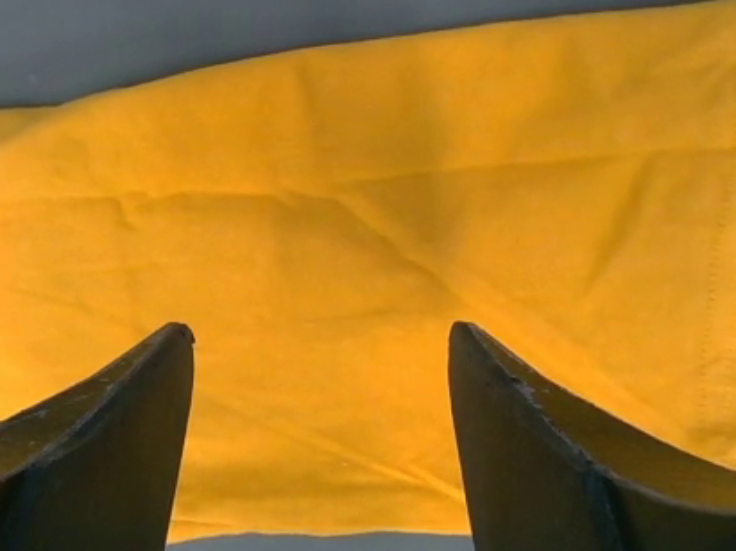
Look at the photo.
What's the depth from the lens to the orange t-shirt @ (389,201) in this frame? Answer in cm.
20.3 cm
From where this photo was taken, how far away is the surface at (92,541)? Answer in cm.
8.6 cm
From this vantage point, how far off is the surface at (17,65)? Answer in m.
0.210 m
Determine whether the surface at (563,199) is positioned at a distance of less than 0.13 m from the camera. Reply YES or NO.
NO
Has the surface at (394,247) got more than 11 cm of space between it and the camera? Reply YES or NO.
YES
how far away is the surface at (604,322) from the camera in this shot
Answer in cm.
20.6 cm
